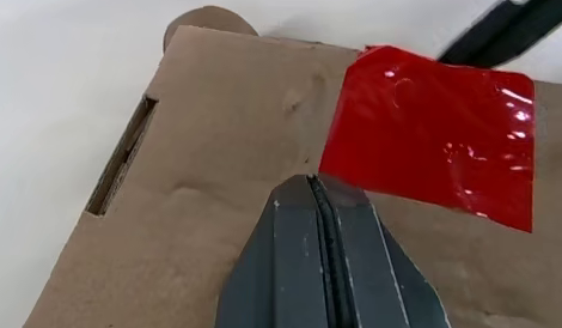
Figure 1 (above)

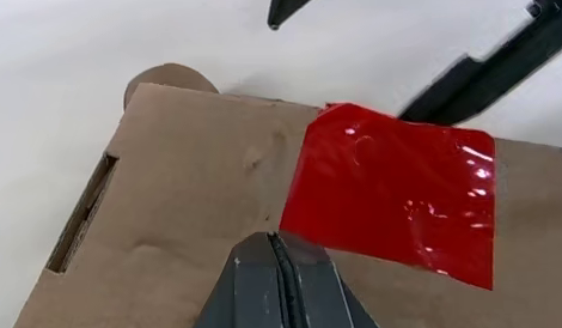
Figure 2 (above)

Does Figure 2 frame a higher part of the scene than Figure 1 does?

yes

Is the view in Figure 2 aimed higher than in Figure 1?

yes

